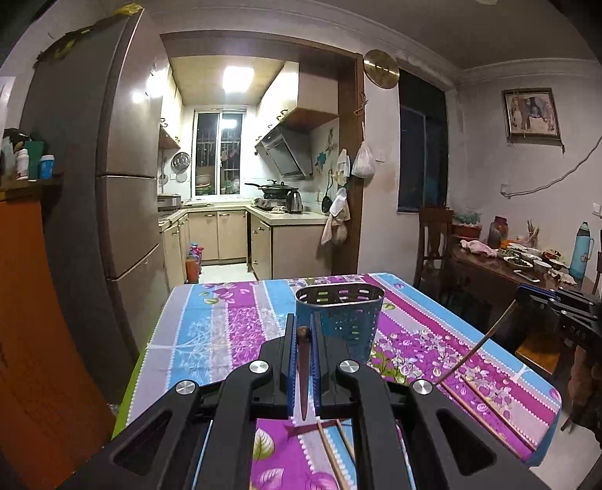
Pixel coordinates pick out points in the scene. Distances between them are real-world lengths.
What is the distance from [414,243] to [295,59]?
1837mm

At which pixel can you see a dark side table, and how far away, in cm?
(497,264), 97.1 cm

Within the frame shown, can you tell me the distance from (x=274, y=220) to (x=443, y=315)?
1409 millimetres

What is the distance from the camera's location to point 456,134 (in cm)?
193.8

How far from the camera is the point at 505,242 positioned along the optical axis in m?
1.355

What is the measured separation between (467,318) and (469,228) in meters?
0.816

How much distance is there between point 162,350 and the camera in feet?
1.281

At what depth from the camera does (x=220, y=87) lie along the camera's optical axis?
238.3cm

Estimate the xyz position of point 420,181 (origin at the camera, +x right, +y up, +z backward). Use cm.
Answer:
(109.0, 59.3, -194.8)

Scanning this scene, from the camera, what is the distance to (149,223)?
3.237 ft

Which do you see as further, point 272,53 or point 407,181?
point 407,181

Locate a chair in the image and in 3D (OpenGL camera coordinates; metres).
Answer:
(431, 241), at (1.184, 0.045, -1.943)

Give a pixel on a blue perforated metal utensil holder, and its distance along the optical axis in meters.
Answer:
(339, 323), 0.354 meters

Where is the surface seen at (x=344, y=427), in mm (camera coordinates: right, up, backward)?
(62, -255, -261)

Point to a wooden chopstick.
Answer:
(303, 365)

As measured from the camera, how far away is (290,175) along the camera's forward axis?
8.942 feet

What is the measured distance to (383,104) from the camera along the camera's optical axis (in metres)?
1.543

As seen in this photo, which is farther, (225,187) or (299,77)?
(225,187)

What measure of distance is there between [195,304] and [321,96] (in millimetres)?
1779

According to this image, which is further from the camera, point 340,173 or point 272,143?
point 272,143

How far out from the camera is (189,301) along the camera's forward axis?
60.3 centimetres
